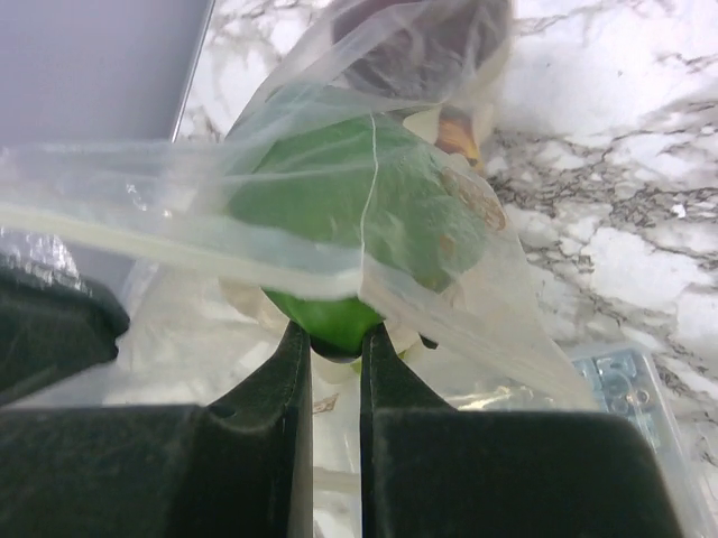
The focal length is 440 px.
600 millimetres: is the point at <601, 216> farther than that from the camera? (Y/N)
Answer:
N
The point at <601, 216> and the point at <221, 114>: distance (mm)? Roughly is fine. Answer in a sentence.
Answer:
The distance is about 361 millimetres.
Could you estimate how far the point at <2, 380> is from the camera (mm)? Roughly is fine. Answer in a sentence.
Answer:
The camera is 93 millimetres from the point at <2, 380>.
